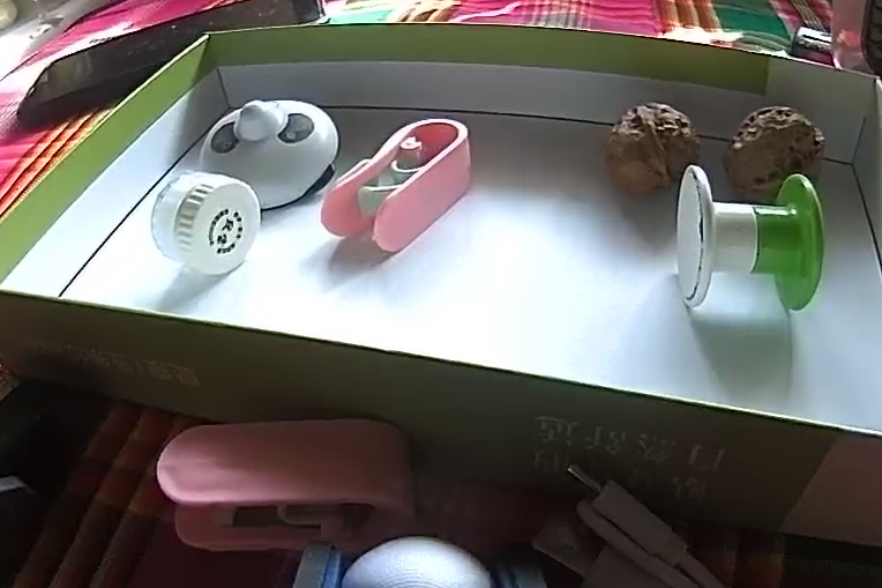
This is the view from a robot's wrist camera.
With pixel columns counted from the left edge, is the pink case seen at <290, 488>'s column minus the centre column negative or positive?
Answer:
negative
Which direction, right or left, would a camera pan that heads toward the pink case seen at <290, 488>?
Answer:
left
